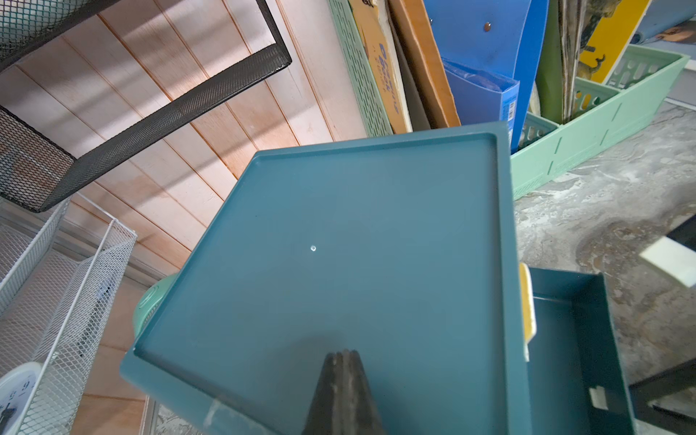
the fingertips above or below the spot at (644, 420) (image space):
above
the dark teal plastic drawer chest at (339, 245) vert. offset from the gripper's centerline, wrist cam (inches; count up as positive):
0.6
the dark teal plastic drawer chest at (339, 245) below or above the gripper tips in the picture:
above
